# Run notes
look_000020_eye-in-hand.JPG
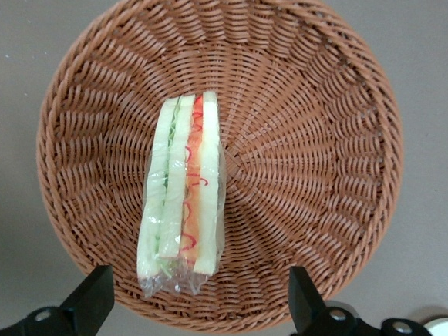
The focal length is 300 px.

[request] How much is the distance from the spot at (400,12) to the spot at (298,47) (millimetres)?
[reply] 108 millimeters
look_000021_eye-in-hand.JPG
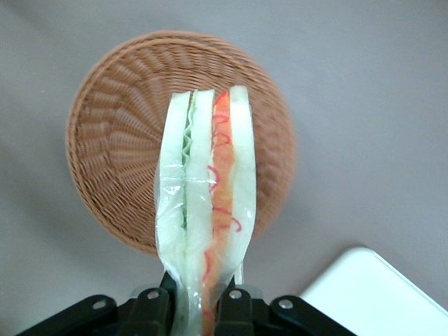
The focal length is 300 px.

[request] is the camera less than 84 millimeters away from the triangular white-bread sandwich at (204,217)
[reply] No
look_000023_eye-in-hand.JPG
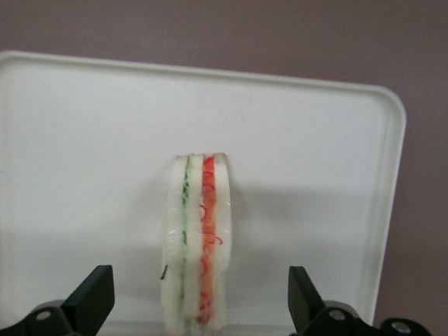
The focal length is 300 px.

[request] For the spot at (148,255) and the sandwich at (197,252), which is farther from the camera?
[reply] The spot at (148,255)
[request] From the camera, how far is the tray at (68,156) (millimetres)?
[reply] 273 millimeters
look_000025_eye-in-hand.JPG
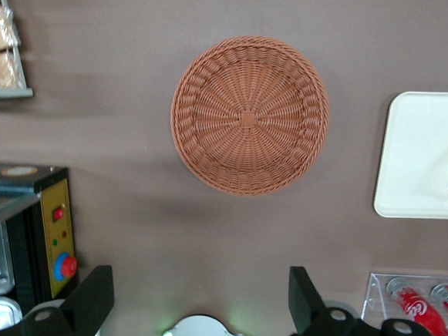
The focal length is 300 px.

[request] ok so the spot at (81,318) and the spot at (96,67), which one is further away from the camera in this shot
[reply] The spot at (96,67)
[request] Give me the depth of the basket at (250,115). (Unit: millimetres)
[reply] 593 millimeters
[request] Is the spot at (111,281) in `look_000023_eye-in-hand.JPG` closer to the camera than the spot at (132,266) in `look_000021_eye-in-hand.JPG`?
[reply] Yes
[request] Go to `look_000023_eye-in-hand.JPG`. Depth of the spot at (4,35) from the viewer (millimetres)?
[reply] 259 millimeters
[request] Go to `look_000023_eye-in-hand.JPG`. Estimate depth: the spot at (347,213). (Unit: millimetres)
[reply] 298 millimeters
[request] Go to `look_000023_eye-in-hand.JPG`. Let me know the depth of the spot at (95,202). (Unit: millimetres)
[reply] 280 millimeters
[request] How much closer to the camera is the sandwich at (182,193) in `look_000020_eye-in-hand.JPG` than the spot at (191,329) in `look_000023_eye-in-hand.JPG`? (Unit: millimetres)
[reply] 58 millimeters
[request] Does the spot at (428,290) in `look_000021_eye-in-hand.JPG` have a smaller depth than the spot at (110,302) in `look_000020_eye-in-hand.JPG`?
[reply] No
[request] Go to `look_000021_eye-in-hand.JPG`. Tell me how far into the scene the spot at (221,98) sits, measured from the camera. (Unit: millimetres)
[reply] 166 millimeters
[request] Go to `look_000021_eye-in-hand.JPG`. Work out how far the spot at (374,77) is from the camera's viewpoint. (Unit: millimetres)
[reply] 388 millimeters
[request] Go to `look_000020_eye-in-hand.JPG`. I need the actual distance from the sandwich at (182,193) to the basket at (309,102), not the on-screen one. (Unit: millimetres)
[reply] 146 millimeters
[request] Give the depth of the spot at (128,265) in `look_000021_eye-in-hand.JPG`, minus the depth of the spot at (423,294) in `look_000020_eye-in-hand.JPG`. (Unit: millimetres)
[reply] 160 millimeters
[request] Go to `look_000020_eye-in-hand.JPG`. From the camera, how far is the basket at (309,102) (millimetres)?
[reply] 266 millimeters
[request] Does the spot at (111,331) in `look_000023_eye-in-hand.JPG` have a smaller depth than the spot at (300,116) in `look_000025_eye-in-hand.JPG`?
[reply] Yes
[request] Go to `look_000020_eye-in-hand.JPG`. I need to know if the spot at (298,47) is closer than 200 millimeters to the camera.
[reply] No
